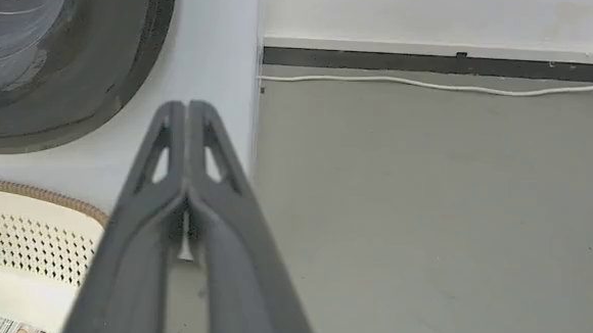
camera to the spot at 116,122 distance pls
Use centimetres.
51.2
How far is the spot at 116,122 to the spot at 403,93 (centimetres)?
67.1
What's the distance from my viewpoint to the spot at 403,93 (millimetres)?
1046
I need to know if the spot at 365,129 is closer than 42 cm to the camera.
Nope
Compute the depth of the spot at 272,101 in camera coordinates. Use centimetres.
98.3
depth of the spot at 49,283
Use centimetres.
63.5
